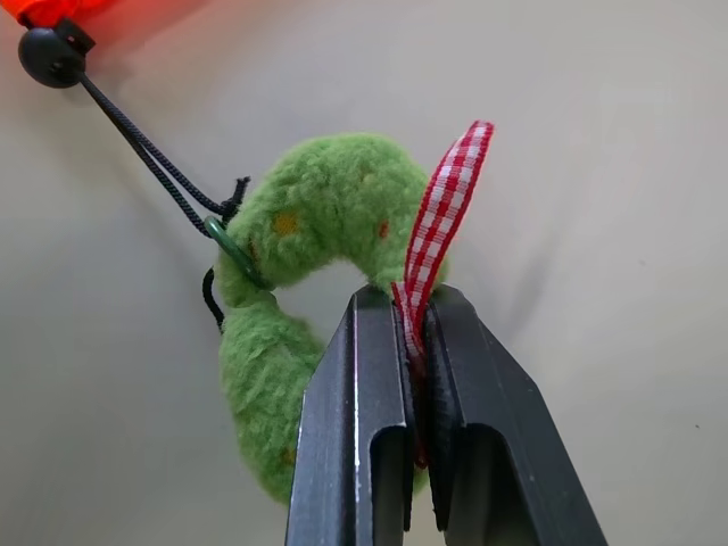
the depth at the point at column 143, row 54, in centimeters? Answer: Approximately 14.3 cm.
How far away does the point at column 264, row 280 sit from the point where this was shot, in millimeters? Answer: Approximately 105 mm.
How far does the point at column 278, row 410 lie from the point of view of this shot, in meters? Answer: Roughly 0.086 m from the viewpoint.
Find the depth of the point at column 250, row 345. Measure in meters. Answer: The point at column 250, row 345 sits about 0.094 m away.
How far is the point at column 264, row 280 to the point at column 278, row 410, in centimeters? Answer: I'd say 3.1 cm.
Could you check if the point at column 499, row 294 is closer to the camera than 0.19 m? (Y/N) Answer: Y.
